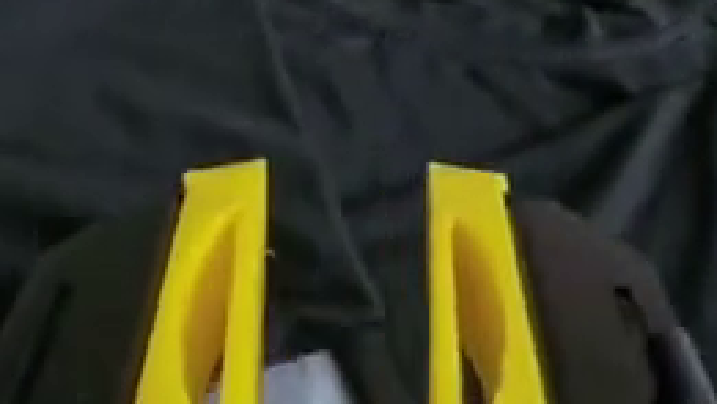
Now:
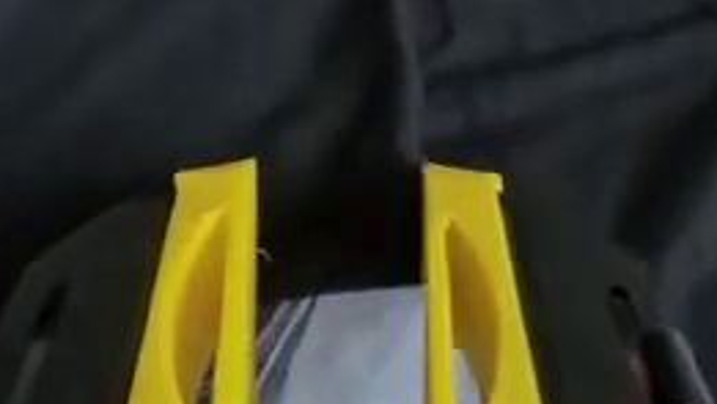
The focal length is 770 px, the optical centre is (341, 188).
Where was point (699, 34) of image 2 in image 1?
[533, 155]
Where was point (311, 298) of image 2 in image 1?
hidden
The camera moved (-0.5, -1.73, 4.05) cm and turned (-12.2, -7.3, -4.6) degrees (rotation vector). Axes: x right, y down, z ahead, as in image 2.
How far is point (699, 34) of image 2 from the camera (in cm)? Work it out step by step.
Same point in image 1: (533, 155)
Lens distortion: too large to triangulate
Depth by eye: about 27.0 cm
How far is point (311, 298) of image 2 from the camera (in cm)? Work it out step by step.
Same point in image 1: hidden, so can't triangulate
Depth by eye: about 23.3 cm
